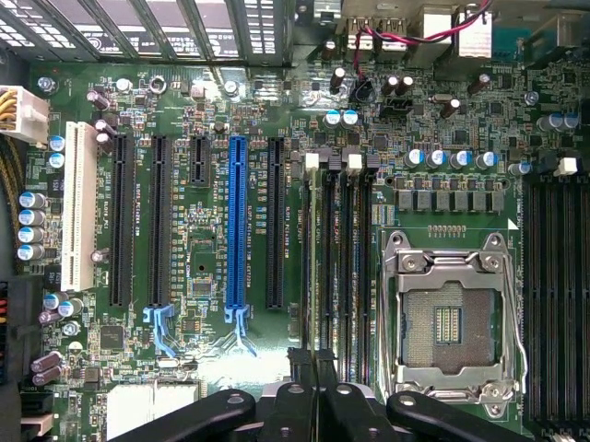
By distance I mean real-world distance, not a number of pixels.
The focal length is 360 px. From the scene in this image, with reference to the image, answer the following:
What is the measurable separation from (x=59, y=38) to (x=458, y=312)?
250mm

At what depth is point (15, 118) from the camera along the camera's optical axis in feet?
0.564

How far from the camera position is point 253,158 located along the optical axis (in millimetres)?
200

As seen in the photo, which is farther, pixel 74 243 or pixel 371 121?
pixel 371 121

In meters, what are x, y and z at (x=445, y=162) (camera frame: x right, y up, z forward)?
(0.085, 0.035, 0.203)

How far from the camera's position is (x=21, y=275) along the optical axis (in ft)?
0.630

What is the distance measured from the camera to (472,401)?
19.6cm

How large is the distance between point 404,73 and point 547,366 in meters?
0.183

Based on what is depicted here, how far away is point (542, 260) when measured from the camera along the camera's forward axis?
0.664ft

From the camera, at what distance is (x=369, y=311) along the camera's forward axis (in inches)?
7.80

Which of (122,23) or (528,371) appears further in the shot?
(528,371)

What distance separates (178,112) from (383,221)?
12.8 cm

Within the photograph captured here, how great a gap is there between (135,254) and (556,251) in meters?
0.234

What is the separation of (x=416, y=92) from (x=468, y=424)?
0.173m

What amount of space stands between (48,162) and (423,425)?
0.213 m

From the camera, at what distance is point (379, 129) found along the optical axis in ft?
0.666

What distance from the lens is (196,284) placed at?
19.7cm

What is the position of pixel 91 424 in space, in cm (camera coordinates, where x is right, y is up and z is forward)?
(-10.8, -10.7, 19.2)

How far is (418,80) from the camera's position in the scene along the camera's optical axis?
205 mm

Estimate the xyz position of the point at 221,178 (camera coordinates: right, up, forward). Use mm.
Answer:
(-40, 26, 199)

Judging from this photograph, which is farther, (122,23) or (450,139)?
(450,139)
